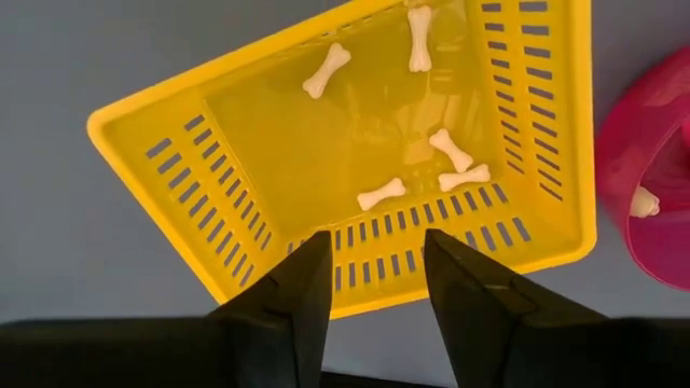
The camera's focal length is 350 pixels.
side offset from the fingertips to the yellow tray seen at (x=216, y=216): left by 69 mm
the yellow tray seen at (x=216, y=216) depth along approach from the jaw tips: 49 mm
